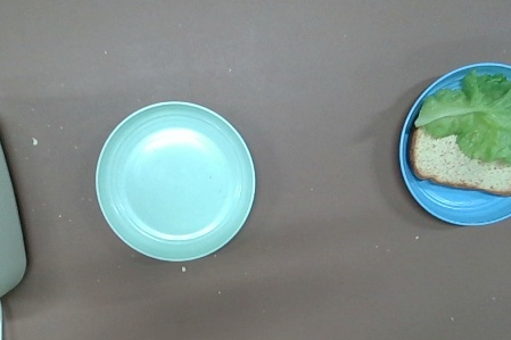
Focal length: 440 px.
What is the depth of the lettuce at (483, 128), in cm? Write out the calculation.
True size ≈ 10.3 cm
Opposite edges: (483, 160), (485, 75)
Size in the image = sqrt((485 - 483)^2 + (160 - 75)^2) = 85 px
Distance = focal length * true size / size in the image = 440 * 10.3 / 85 = 53.3 cm
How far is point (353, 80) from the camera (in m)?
0.547
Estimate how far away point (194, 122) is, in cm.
54.3
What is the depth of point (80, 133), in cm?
56.0
